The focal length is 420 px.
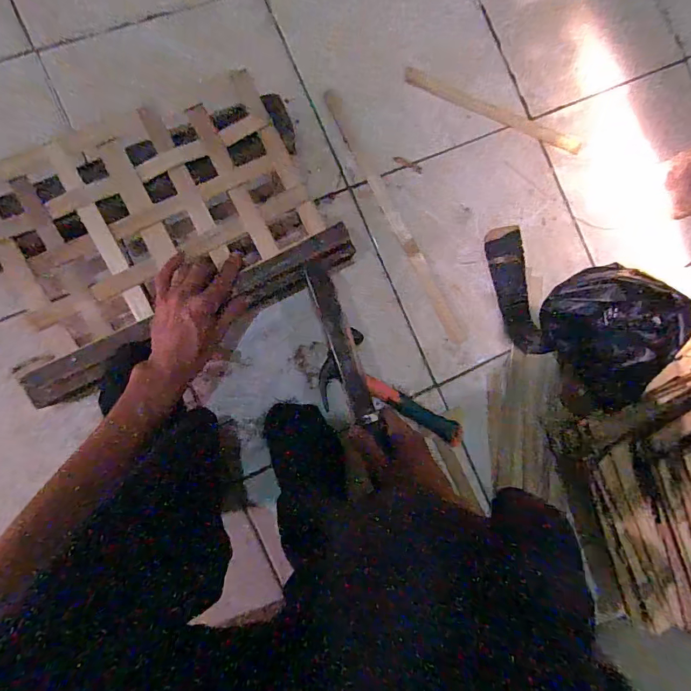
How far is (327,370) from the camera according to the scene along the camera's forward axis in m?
0.546

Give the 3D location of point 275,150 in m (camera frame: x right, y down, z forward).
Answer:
(-0.085, -0.237, 0.510)

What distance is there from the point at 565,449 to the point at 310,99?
571mm

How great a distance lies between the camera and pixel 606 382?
54.3cm

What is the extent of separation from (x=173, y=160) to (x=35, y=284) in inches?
8.17

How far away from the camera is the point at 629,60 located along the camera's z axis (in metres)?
0.616

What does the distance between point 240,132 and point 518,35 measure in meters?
0.448

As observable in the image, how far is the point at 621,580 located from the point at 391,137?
64.3 centimetres

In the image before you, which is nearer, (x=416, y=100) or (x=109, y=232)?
(x=109, y=232)

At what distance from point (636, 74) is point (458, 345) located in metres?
0.483

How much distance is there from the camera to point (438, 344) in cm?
57.9

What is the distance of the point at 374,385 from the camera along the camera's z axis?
0.564 m

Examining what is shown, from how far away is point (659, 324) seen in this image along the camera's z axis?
523 millimetres

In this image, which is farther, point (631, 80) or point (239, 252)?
point (631, 80)

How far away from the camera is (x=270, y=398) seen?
1.765 ft

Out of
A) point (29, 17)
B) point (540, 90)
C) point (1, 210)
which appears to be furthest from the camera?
point (540, 90)

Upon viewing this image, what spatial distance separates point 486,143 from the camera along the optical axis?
606 millimetres

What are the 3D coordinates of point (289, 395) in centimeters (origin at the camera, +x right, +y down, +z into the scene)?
(-7.3, 6.5, 54.3)

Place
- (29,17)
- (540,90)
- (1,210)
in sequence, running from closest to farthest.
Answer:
(1,210) → (29,17) → (540,90)

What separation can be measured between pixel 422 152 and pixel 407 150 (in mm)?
22

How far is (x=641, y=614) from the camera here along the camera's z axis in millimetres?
510

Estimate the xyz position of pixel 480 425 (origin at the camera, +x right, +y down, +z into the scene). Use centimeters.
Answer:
(18.6, 11.1, 57.8)
